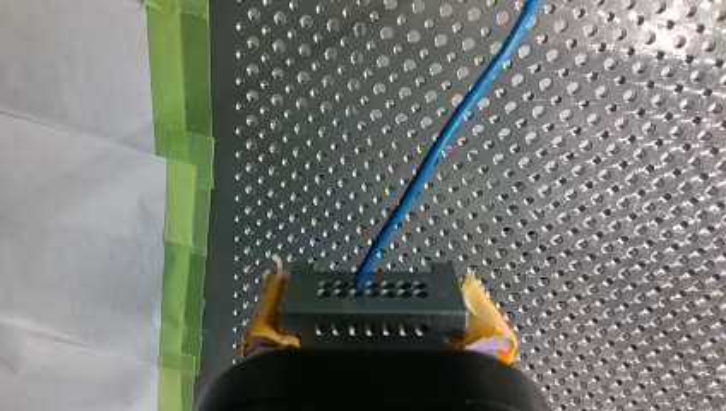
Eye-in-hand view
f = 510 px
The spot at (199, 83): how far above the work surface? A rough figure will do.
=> The spot at (199, 83) is 0 centimeters above the work surface.
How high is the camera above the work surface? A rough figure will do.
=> The lens's height over the work surface is 40 centimeters.
